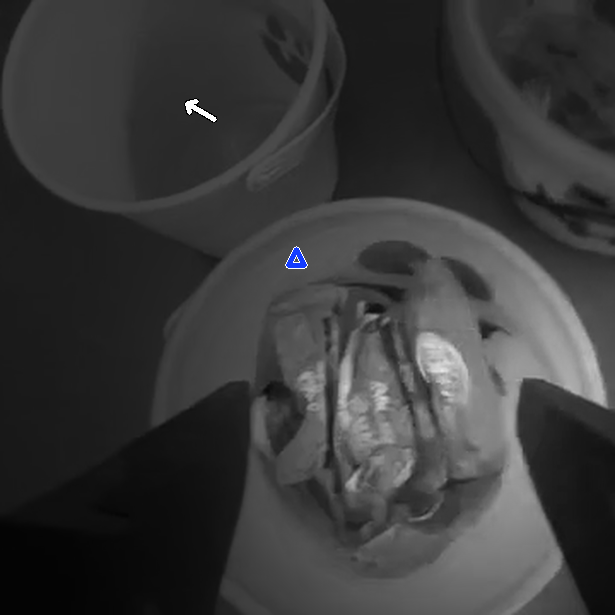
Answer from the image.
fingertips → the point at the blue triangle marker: 12 centimeters.
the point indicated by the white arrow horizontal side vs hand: Left.
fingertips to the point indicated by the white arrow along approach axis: 26 centimeters.
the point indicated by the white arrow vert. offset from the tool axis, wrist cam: 6 centimeters up.
